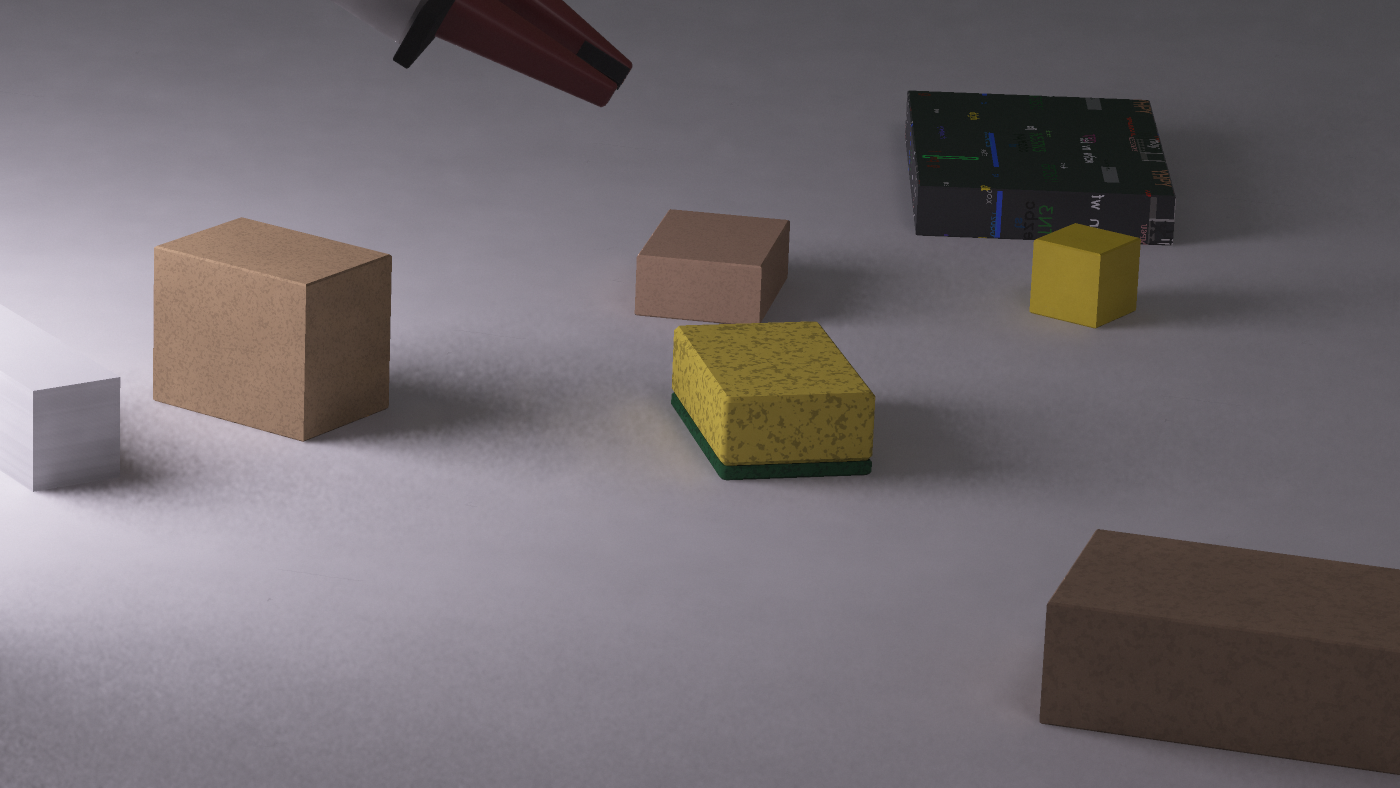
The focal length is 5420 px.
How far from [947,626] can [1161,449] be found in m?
0.237

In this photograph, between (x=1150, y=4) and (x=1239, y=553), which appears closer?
(x=1239, y=553)

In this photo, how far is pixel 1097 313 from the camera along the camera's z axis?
2.409m

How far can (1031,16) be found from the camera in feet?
9.631

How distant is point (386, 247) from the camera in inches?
97.89

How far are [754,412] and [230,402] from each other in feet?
0.728

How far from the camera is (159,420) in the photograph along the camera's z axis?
224.3 centimetres

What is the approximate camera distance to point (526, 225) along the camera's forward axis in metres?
2.528

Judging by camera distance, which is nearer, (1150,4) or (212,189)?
(212,189)

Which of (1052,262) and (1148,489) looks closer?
(1148,489)

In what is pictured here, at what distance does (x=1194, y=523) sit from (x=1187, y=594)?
8.47 inches

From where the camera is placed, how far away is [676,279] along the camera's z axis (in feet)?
7.856

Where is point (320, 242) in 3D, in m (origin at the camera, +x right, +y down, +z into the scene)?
(-0.158, -0.063, 2.259)

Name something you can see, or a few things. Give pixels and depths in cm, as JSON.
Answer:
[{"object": "sponge", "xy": [772, 400], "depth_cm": 219.3}, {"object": "block", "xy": [1085, 275], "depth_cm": 240.7}]

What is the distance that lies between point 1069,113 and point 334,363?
1.830 ft

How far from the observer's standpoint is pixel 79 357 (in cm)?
218.3

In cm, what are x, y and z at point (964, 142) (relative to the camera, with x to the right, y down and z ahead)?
(12.7, -12.1, 260.3)

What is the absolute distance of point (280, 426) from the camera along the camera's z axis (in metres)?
2.229
